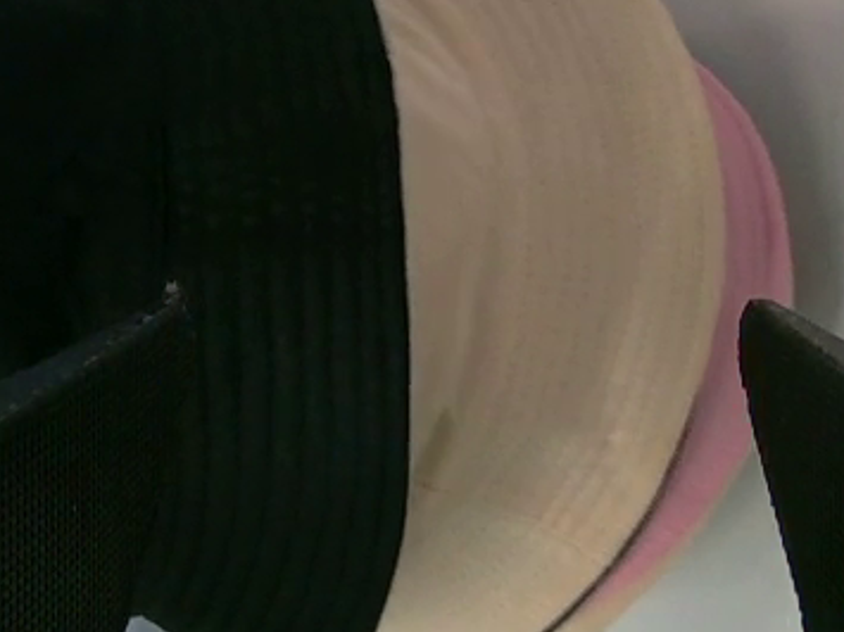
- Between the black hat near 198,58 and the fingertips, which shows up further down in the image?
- the fingertips
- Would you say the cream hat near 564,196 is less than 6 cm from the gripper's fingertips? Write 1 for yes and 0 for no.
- 0
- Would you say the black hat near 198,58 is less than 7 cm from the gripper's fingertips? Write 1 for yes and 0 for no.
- 0
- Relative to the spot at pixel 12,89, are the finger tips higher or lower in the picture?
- lower
